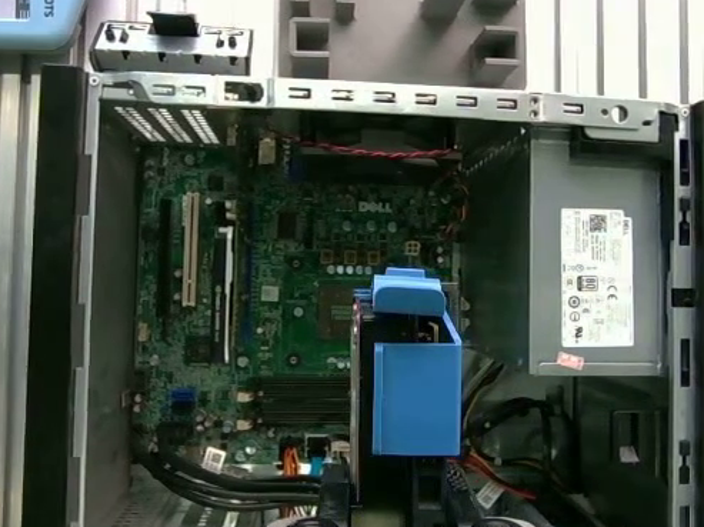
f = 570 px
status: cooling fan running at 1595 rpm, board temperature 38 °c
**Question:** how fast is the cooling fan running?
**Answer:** 1595 rpm

**Question:** Given the disk at column 416, row 393 and the motherboard at column 266, row 264, return the one farther from the camera.
**Answer:** The motherboard.

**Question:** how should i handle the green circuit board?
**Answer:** by its edges, after grounding yourself

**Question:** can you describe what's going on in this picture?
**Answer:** an open desktop computer case is seen from above, with a green circuit board, cables and a grey metal box with a white label inside. a gripper at the bottom edge seems to be holding a part with a bright blue plastic bracket over the case. some grey holders and a light blue device sit on the surface around it.

**Question:** Find the distance between the grey power supply at column 593, row 264 and the camera.
**Answer:** 315 mm.

**Question:** I want to know how far the spot at column 320, row 110 is from the camera.
**Answer:** 292 mm.

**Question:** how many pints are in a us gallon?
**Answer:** 8 pints

